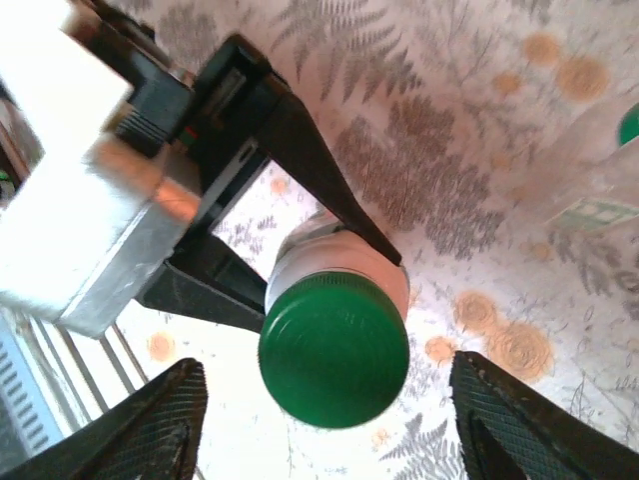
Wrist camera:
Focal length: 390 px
Placing cropped thumbnails of the green cap at (333, 354) and the white bottle at (582, 189) side by side in their original left-to-right order, which would be at the right end, the white bottle at (582, 189) or the green cap at (333, 354)?
The white bottle
If a detector's box for the green cap at (333, 354) landed squarely on the white bottle at (582, 189), is the box displaced to the left or right of where it belongs?
Right
